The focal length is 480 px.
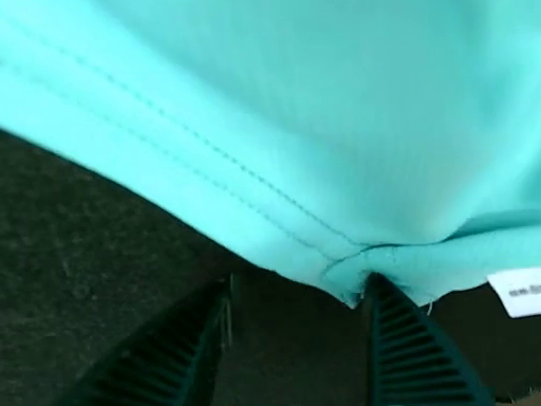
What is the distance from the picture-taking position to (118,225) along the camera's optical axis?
0.118 metres

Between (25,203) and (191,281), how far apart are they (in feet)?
0.151

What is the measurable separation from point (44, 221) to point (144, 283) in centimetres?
3.1

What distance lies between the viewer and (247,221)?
11.8 cm

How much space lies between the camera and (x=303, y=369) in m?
0.174

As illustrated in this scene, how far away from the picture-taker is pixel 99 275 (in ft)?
0.420

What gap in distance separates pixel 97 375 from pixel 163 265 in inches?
1.64

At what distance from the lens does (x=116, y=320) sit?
0.141 m

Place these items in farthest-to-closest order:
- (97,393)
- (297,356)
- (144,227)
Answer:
(297,356)
(144,227)
(97,393)

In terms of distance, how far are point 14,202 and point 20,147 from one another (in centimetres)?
1.5

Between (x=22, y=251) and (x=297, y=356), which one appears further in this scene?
(x=297, y=356)

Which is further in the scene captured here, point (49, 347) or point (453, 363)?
point (49, 347)

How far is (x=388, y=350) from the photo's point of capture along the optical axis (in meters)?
0.095

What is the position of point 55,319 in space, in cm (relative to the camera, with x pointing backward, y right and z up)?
(-13.8, -6.1, -3.3)

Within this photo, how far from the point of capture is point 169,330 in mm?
102

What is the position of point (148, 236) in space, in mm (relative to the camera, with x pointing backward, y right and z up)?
(-121, -31, -8)

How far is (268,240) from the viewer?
0.394 feet
